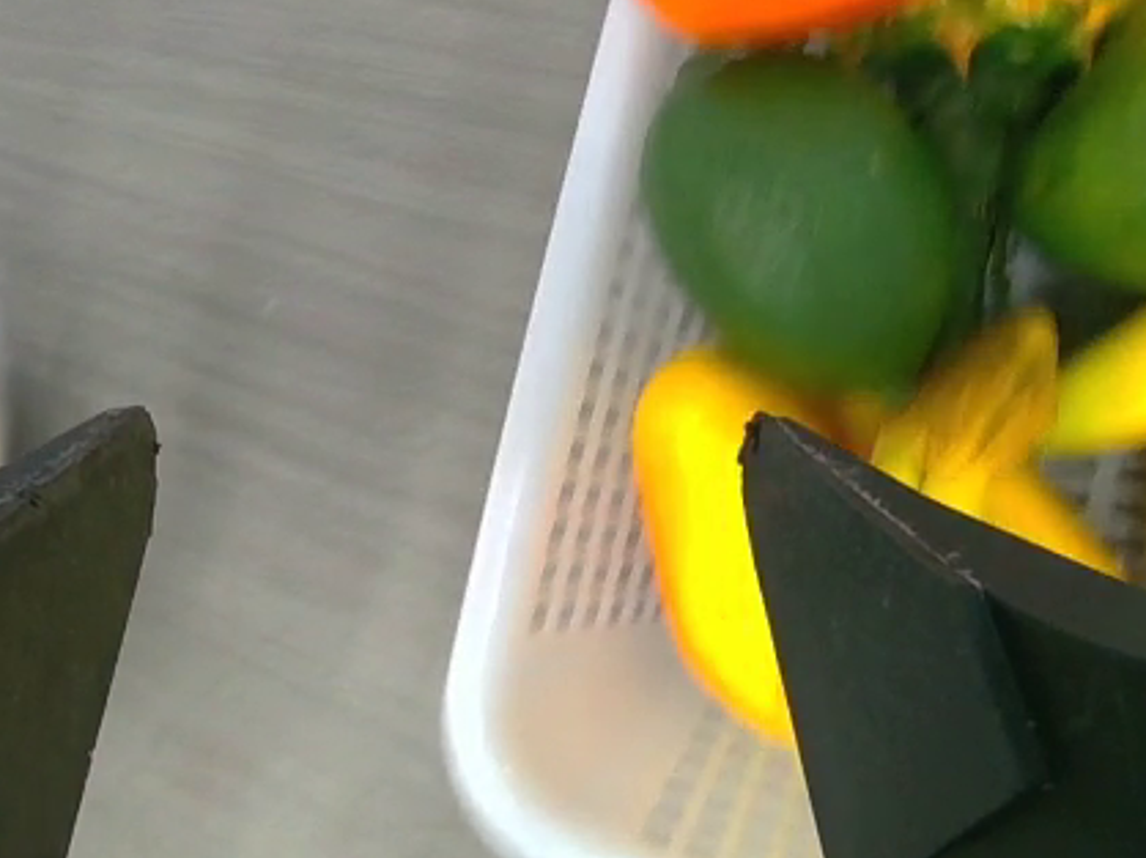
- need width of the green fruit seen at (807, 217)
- around 2.5 in
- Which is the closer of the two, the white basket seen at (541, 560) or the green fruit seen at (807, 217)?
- the green fruit
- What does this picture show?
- A white plastic basket of green, yellow and orange produce sits on a grey surface, with two dark gripper fingers in the foreground.
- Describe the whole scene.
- Two dark gripper fingers reach in from the lower left and lower right, above a grey surface with a faint streaked pattern. On the right is a white basket with small holes in it, holding rounded green items and bright yellow ones, with something orange at the top edge. Parts of the view are blurry.
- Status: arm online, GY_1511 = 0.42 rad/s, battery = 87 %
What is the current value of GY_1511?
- GY_1511 is 0.42 rad/s.
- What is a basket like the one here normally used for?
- Holding and carrying items
